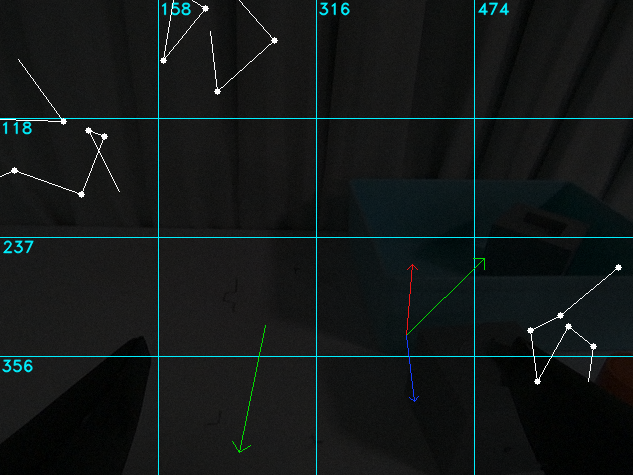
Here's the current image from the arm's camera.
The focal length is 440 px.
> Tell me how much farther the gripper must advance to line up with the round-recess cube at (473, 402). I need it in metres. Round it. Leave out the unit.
0.13
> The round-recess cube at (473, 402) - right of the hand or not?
Yes.
